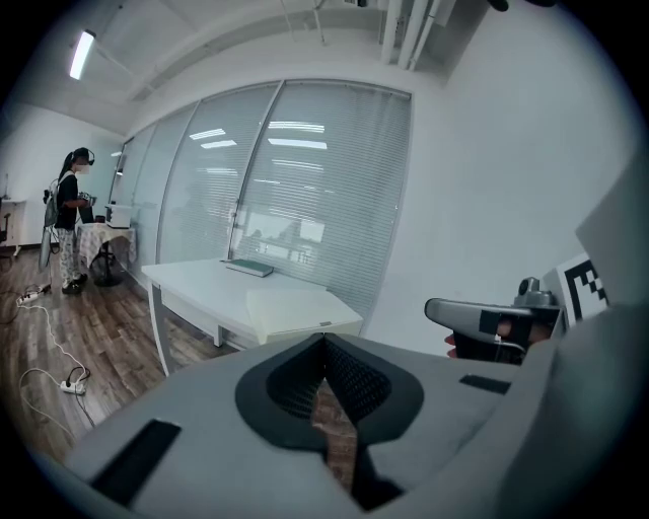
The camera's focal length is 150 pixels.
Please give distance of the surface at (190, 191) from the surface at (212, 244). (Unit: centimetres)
58.9 centimetres
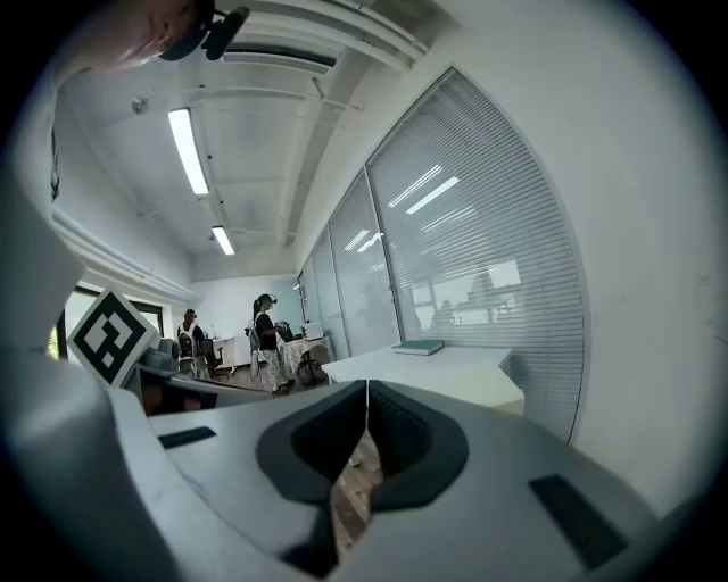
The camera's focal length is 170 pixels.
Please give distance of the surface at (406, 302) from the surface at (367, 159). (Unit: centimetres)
131.2 centimetres
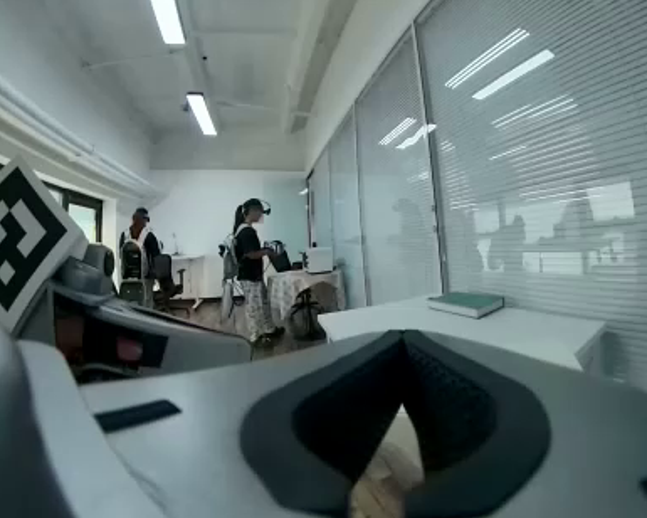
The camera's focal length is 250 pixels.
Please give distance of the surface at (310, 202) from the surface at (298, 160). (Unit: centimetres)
90.4 centimetres
